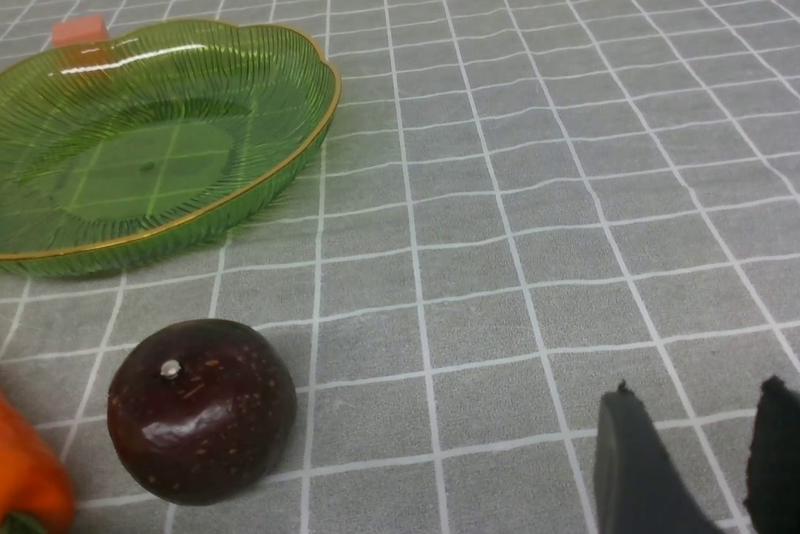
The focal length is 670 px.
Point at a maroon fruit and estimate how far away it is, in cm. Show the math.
Position in the image: (203, 407)
Endpoints: (161, 329), (241, 490)
Apparent span = sqrt((241 - 161)^2 + (490 - 329)^2) = 180 px
True span: about 6.4 cm
Distance = focal length * true span / apparent span = 670 * 6.4 / 180 = 23.8 cm
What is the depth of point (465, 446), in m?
0.256
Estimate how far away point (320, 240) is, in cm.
35.5
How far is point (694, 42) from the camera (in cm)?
47.7
